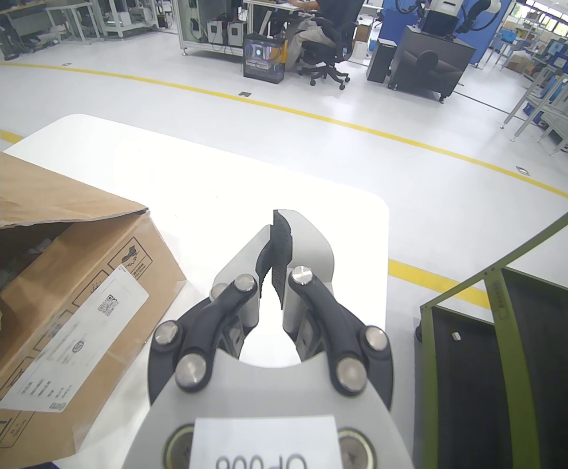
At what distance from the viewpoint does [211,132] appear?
5.755 ft

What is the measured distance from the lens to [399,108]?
91.33 inches

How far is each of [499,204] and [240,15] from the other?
12.862 ft

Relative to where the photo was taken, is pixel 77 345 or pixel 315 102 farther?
pixel 315 102

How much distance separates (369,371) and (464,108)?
3828mm

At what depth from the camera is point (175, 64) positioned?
2.757m

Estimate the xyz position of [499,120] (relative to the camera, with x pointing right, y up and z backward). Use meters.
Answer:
(2.915, 1.381, -2.472)

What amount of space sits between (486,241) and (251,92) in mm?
2467

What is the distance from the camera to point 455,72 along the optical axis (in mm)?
2246

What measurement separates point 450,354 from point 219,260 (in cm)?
87.8

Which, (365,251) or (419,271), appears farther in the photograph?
(419,271)

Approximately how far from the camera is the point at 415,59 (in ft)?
7.507

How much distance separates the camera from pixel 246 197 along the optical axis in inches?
17.94

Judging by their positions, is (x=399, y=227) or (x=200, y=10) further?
(x=200, y=10)

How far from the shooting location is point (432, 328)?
740mm

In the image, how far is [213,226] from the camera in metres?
0.405

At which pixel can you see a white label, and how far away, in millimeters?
(75, 338), 171 millimeters

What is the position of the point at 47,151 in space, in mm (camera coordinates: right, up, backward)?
(-590, 196, -516)
